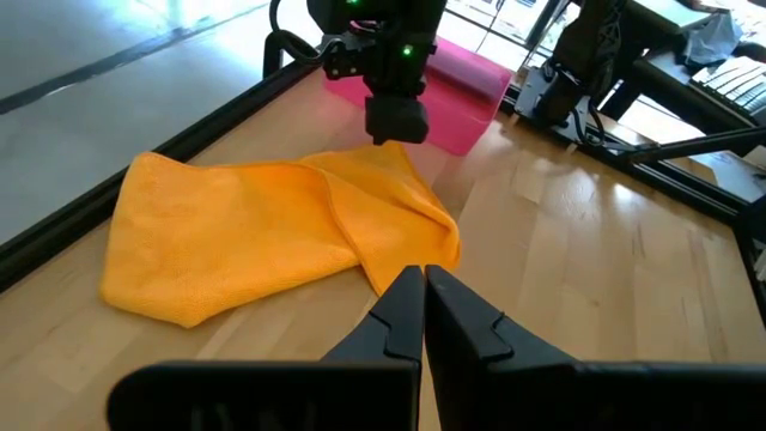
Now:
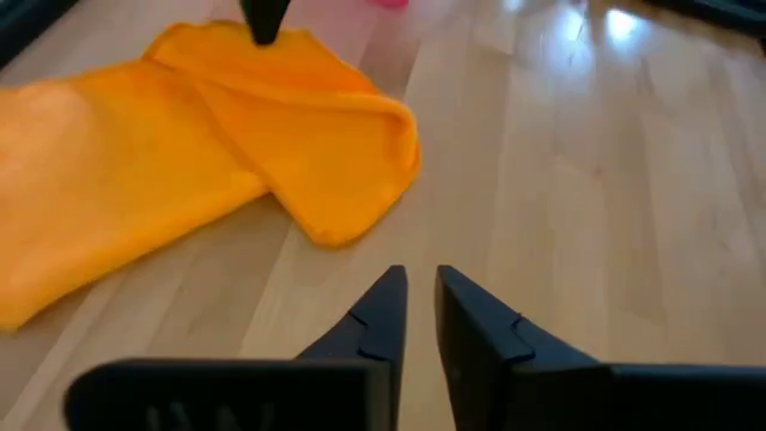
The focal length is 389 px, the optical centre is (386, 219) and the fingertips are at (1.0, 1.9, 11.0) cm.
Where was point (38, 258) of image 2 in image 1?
[211, 283]
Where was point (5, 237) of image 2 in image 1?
[193, 265]
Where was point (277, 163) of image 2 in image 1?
[364, 242]
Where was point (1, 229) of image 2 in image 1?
[191, 259]
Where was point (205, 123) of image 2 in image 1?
[321, 209]
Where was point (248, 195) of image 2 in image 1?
[345, 264]
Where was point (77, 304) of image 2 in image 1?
[223, 321]
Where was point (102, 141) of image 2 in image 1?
[253, 212]
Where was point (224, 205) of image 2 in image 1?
[329, 267]
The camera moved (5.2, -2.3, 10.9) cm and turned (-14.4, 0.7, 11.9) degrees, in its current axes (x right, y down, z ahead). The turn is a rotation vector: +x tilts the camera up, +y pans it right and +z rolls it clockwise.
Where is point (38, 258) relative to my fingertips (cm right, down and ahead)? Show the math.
Match in image 1: (211, 283)
Lens distortion: small
With the camera's turn undone = (211, 283) rotated by (14.4, -0.7, -11.9) degrees = (216, 220)
Shift in x = 216 − 38 = 178 px
Pixels from centre = 216 − 386 = -170 px
Depth = (focal length × move right − pixels from centre × move ahead) ÷ shift = (389 × 5.2 − (-170) × 10.9) ÷ 178 = (2022.8 − (-1853)) ÷ 178 = 3875.8 ÷ 178 = 21.8 cm
Right of the camera ≈ -19.8 cm
Down from the camera ≈ 2.2 cm
From the fingertips = (right, down, depth) − fingertips = (-19.8, 2.2, 21.8) − (1.0, 1.9, 11.0) = (-20.8, 0.3, 10.8) cm
Would closing now pinch that exact spot? no
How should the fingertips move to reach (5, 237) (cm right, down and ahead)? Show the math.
Match in image 1: (193, 265)
Lens distortion: small
With the camera's turn undone = (193, 265) rotated by (14.4, -0.7, -11.9) degrees = (193, 207)
Shift in x = 193 − 5 = 188 px
Pixels from centre = 193 − 386 = -193 px
Depth = (focal length × move right − pixels from centre × move ahead) ÷ shift = (389 × 5.2 − (-193) × 10.9) ÷ 188 = (2022.8 − (-2103.7)) ÷ 188 = 4126.5 ÷ 188 = 21.9 cm
Right of the camera ≈ -21.7 cm
Down from the camera ≈ 1.0 cm
From the fingertips = (right, down, depth) − fingertips = (-21.7, 1.0, 21.9) − (1.0, 1.9, 11.0) = (-22.7, -0.9, 10.9) cm
Would closing now pinch that exact spot? no
